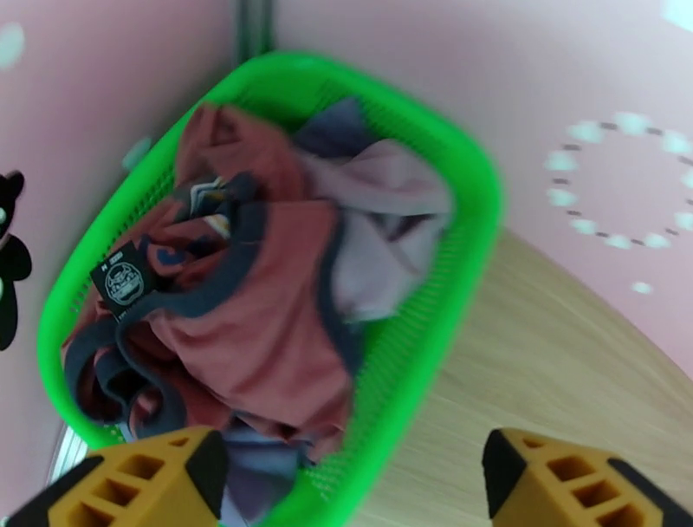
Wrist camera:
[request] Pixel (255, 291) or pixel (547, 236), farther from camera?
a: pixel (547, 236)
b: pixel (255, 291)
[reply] a
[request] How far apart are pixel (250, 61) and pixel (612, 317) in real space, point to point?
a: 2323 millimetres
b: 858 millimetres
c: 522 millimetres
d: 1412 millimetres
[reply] c
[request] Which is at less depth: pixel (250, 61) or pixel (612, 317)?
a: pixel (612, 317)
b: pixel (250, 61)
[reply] b
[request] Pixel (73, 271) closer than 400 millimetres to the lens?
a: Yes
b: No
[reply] a
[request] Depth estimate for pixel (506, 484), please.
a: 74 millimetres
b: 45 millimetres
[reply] a
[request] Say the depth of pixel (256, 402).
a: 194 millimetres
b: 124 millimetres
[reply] a
